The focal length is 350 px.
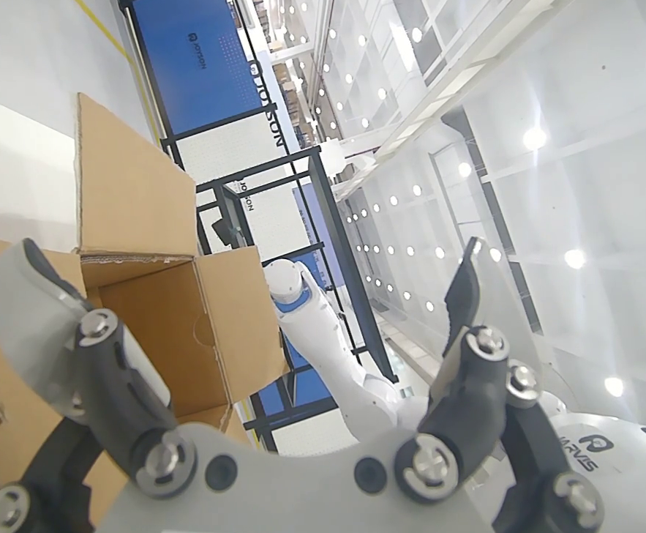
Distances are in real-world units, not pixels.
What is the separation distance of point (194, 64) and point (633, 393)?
21.324ft

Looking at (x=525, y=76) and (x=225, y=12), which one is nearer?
(x=225, y=12)

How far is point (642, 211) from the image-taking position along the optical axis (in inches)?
152.66

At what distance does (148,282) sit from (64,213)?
0.16 metres

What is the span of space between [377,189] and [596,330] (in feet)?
13.01

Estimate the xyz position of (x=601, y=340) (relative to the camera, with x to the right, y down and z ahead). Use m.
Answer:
(3.577, 0.943, 4.697)

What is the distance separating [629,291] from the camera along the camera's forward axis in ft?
14.08

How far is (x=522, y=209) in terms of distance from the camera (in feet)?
16.33

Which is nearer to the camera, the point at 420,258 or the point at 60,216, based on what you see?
the point at 60,216

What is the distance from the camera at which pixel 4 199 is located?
1.190 ft

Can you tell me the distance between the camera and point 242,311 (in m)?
0.57

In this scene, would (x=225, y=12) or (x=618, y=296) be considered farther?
(x=618, y=296)

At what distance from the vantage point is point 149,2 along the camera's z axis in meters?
3.16

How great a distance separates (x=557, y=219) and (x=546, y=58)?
200.8cm

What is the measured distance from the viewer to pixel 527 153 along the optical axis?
4.65m

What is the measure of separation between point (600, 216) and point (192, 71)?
194.81 inches

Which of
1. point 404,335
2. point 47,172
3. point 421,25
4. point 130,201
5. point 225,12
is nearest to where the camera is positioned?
point 130,201

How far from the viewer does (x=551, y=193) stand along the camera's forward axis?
456.1 centimetres

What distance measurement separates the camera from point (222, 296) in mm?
554

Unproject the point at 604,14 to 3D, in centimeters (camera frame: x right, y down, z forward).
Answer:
(300.2, -263.3, 339.9)

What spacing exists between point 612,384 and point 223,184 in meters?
5.74

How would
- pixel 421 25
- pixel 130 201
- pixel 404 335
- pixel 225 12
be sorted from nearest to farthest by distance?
pixel 130 201, pixel 225 12, pixel 421 25, pixel 404 335

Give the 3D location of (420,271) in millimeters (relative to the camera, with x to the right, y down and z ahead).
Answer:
(1873, 97, 6956)
